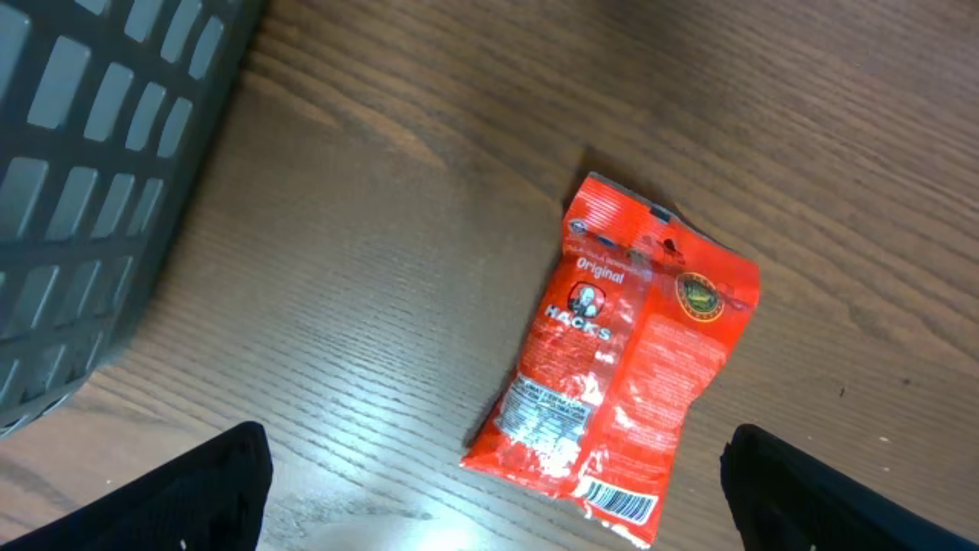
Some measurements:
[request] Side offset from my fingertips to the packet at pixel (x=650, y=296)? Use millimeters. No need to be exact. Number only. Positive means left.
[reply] -78
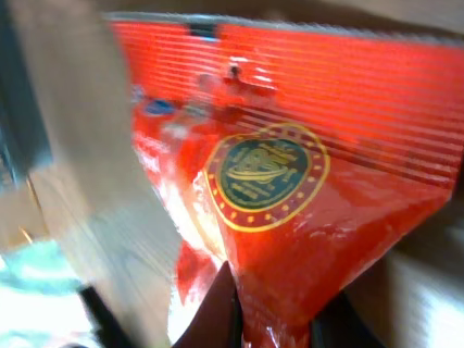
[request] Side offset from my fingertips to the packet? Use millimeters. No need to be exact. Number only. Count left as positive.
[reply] -10
